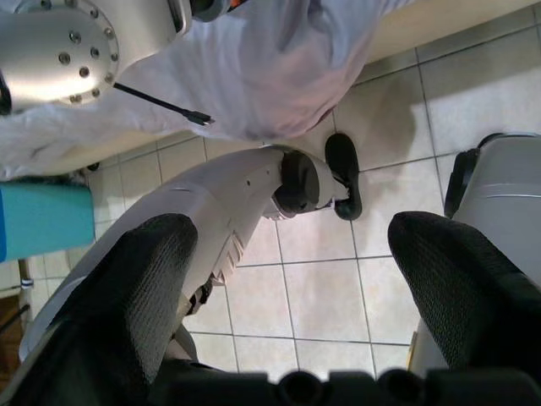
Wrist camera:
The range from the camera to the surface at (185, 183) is 280 mm.
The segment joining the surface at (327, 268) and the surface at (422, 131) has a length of 343 mm.
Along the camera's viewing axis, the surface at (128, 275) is 67 mm out.
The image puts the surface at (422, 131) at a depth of 631 mm.
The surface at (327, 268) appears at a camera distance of 760 mm.
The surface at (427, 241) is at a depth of 84 mm.
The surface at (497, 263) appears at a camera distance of 68 mm.
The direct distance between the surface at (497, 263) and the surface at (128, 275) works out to 73 mm.
